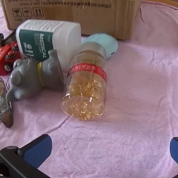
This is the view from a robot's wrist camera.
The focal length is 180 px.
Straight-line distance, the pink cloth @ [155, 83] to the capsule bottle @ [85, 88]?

Looks like 106 millimetres.

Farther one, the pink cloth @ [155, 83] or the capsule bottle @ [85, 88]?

The pink cloth, I'd say.

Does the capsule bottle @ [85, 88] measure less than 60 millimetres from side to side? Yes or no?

yes

